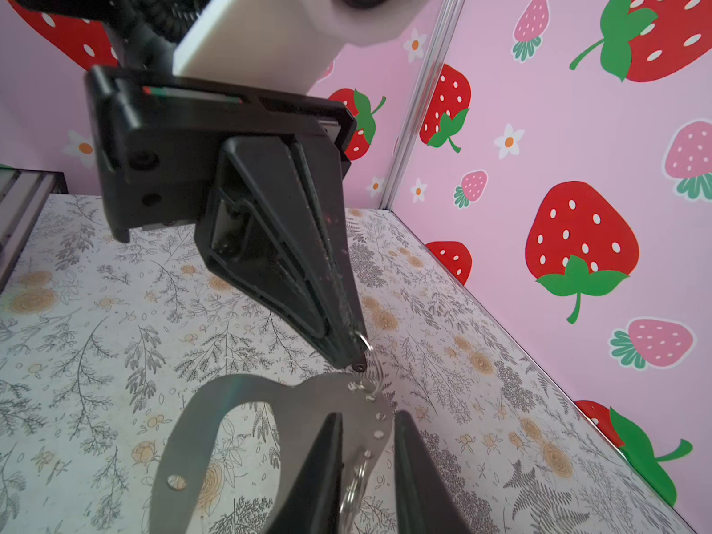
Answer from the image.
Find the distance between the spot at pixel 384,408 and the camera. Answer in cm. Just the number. 8.9
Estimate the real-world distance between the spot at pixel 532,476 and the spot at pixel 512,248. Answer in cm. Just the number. 37.2
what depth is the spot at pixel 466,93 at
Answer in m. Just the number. 0.667
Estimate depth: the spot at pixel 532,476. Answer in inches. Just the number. 14.4
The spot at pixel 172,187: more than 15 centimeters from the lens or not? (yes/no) No.
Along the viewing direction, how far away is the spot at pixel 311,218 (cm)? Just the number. 10.8
